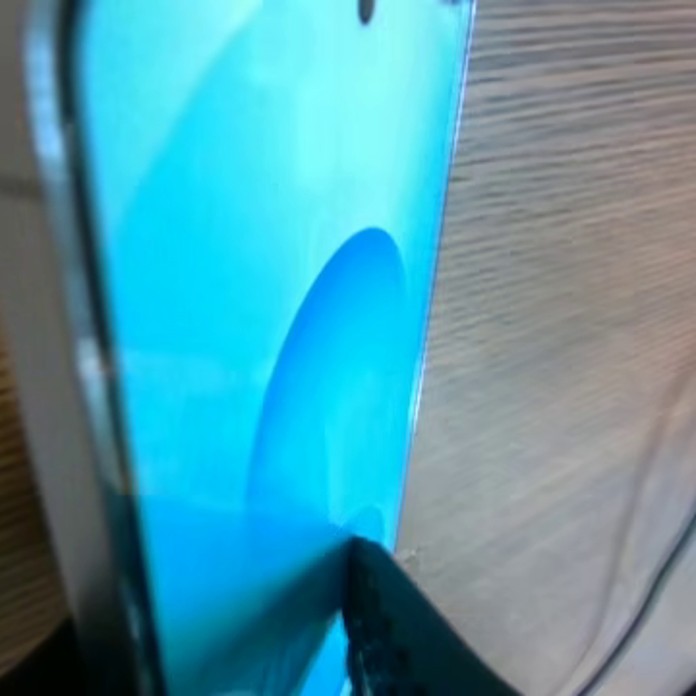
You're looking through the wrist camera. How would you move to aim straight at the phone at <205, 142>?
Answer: 4 millimeters to the left and 64 millimeters up to line up with the phone at <205, 142>.
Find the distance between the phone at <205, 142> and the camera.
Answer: I'd say 55 millimeters.
